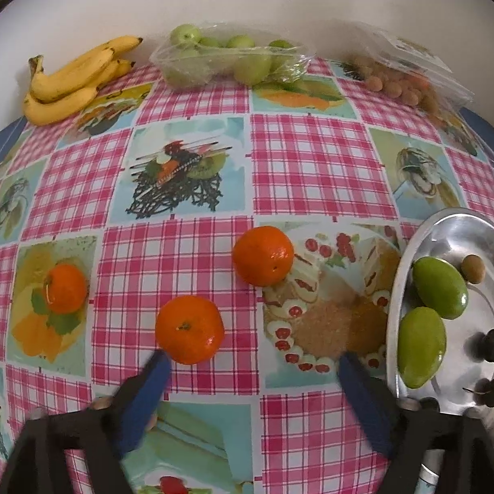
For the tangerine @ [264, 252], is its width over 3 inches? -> No
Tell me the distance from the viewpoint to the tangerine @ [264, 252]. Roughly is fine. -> 5 inches
